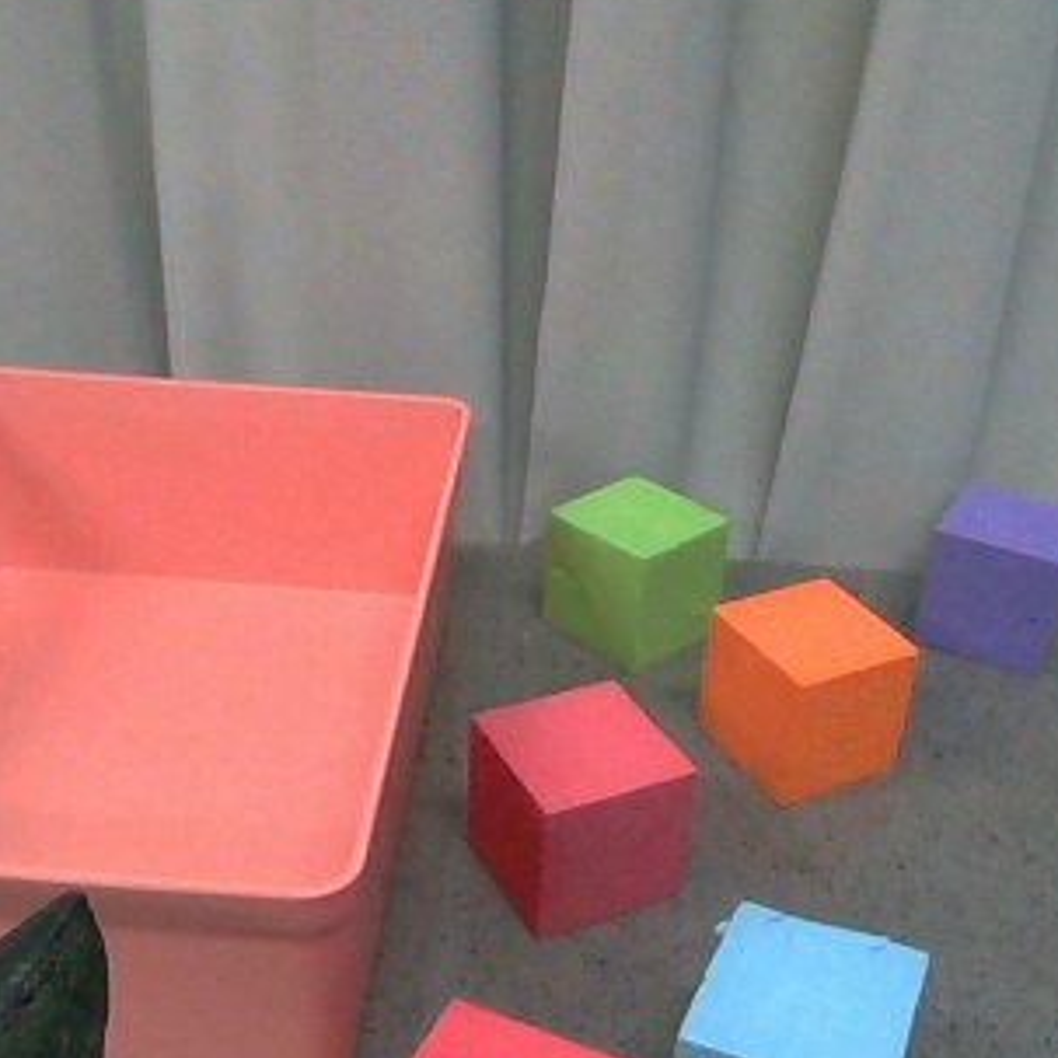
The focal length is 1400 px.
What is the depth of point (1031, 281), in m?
0.663
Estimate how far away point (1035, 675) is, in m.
0.653
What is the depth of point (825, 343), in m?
0.658
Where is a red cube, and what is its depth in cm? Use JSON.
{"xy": [577, 787], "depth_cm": 47.0}
